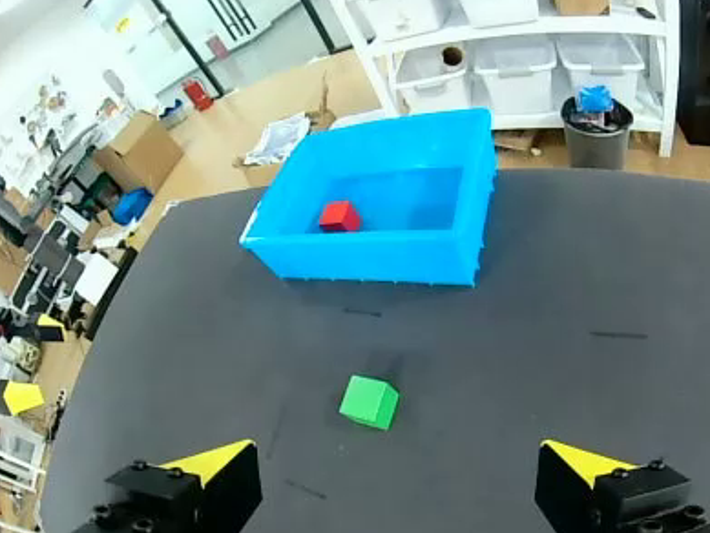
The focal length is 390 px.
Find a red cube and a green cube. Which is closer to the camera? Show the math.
Red cube: at (334, 218), depth ≈ 37.5 cm
Green cube: at (369, 400), depth ≈ 26.6 cm
Comparison: 26.6 < 37.5
Closer: green cube
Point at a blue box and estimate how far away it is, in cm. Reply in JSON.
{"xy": [362, 260], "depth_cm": 32.4}
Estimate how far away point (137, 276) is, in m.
0.542
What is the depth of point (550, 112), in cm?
124.5
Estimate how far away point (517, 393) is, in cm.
26.3
